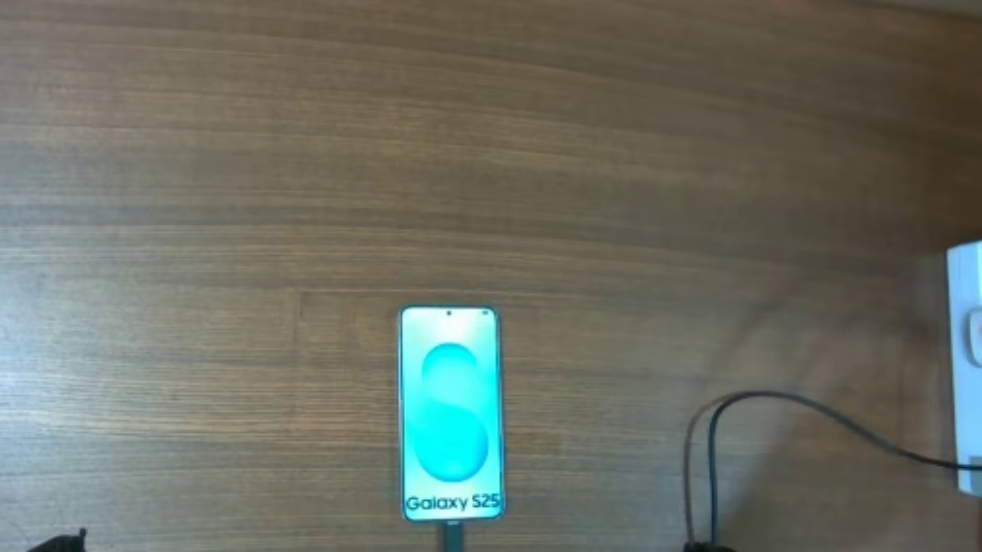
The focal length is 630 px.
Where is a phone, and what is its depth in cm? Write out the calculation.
Location: (448, 333)
Edges: (449, 308), (454, 520)
Apparent size = sqrt((454 - 449)^2 + (520 - 308)^2) = 212 px
True size ≈ 14.4 cm
Depth = focal length * true size / apparent size = 630 * 14.4 / 212 = 42.8 cm
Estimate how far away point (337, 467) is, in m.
0.422
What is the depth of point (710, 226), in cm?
49.0
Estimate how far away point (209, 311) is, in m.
0.420
